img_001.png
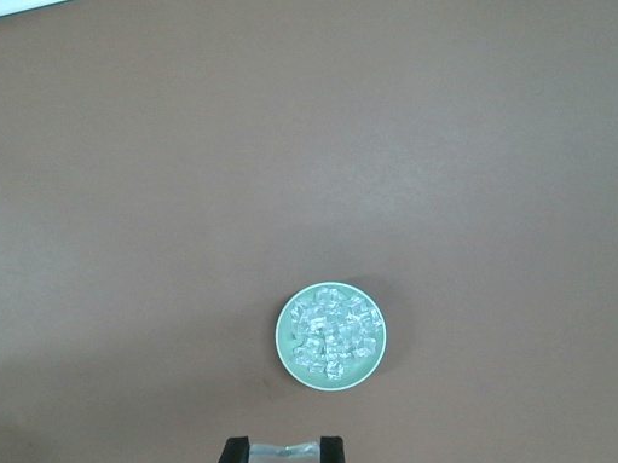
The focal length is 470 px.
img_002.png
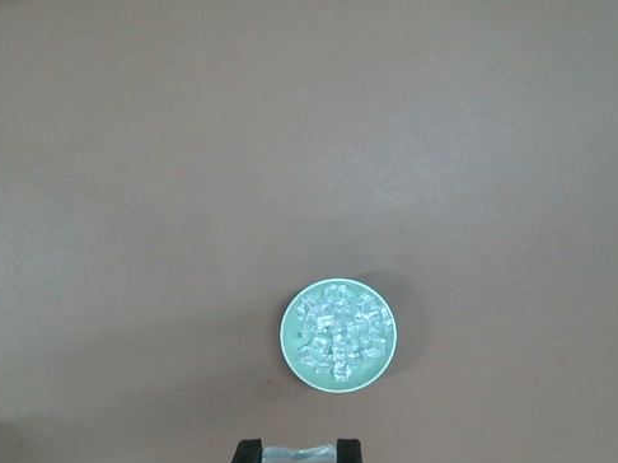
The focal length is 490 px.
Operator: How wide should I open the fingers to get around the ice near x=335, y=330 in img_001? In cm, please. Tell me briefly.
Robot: The ice near x=335, y=330 in img_001: about 11.4 cm.
